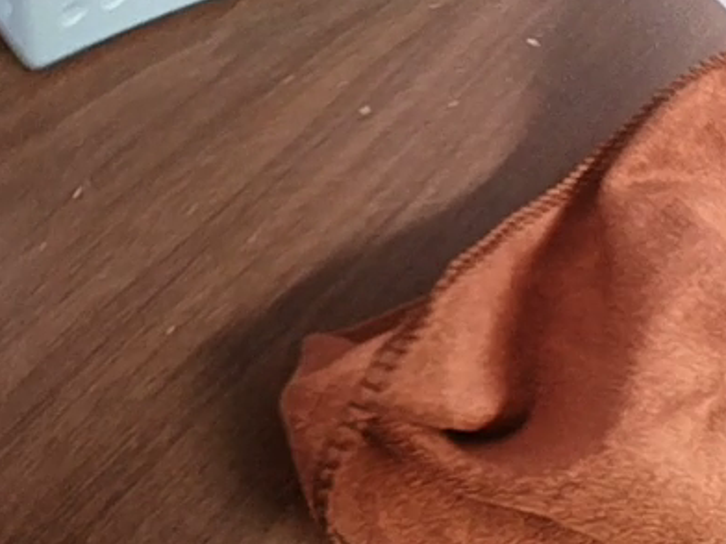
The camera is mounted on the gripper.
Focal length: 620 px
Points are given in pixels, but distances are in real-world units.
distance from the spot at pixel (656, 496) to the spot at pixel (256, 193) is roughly 0.137 meters
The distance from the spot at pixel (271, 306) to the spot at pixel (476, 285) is 0.056 meters.
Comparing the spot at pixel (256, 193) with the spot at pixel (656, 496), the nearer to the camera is the spot at pixel (656, 496).
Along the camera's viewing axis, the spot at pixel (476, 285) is 0.167 meters out.
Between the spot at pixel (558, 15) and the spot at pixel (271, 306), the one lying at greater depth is the spot at pixel (558, 15).
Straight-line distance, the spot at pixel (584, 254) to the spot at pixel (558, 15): 0.165 meters.
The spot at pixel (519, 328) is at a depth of 0.173 meters.
